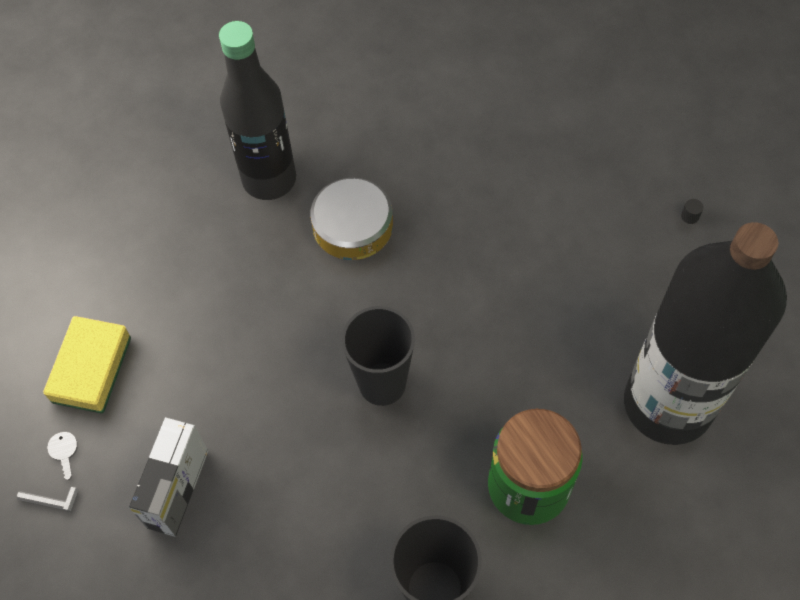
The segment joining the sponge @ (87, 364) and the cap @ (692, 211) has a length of 63.2 centimetres.
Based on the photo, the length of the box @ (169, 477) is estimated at 10.1 centimetres.
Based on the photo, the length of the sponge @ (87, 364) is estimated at 8.8 centimetres.
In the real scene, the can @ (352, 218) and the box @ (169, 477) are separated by 32.7 centimetres, point to point.
